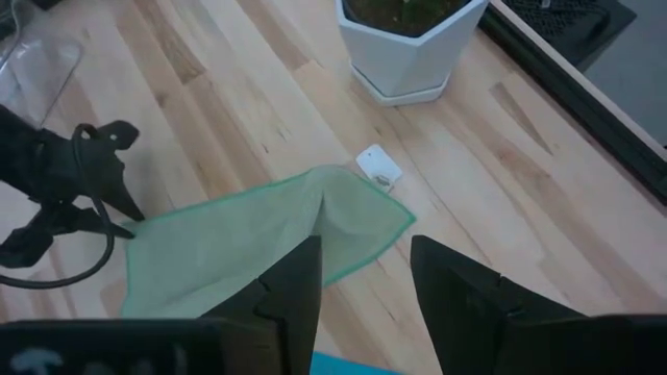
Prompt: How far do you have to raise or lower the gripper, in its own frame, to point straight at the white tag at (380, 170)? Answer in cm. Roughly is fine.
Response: down by 6 centimeters

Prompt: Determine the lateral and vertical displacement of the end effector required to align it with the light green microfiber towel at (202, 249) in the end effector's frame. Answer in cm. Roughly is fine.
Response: left by 17 centimeters, down by 16 centimeters

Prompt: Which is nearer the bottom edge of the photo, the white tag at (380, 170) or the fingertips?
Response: the fingertips

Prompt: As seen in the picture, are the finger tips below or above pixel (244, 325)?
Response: above

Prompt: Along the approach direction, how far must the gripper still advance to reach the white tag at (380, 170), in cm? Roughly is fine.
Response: 28 centimeters

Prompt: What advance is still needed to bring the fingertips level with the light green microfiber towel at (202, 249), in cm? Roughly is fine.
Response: 26 centimeters

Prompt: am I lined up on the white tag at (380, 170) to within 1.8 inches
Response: no

